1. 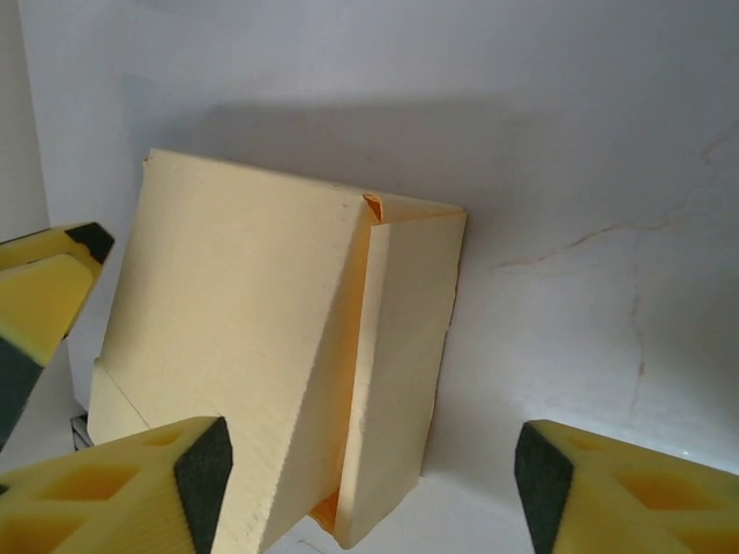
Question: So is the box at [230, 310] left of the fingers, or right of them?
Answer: Left.

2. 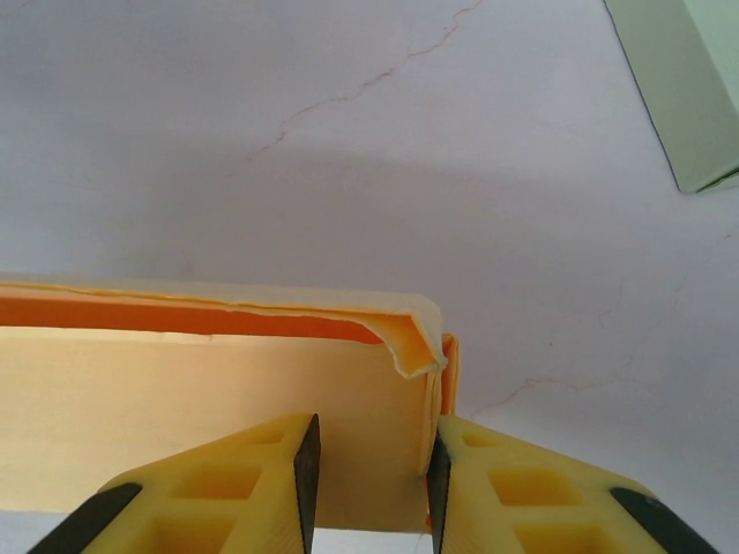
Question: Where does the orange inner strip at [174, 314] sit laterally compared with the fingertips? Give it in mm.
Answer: 45 millimetres left.

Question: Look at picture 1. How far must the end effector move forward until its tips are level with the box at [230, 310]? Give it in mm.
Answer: About 53 millimetres.

